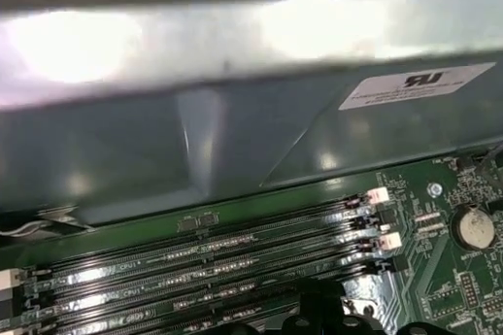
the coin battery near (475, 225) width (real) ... 0.023 m
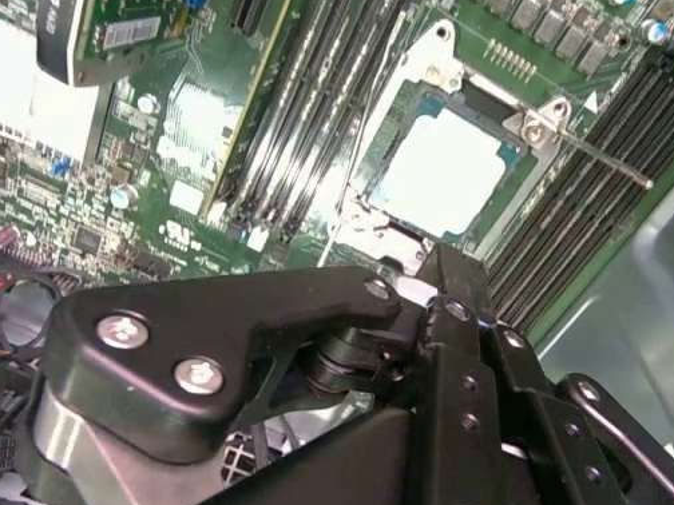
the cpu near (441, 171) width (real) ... 0.044 m
